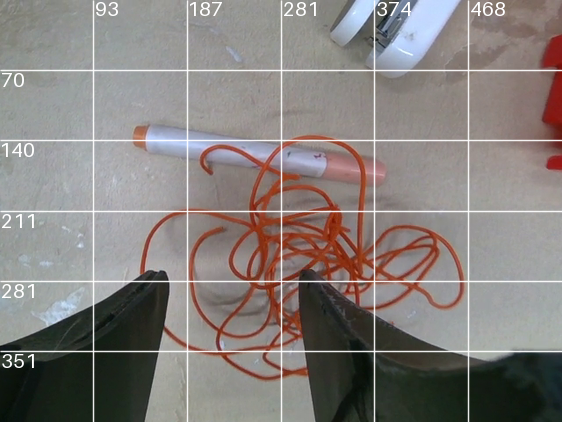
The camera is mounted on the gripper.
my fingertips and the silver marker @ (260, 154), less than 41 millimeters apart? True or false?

False

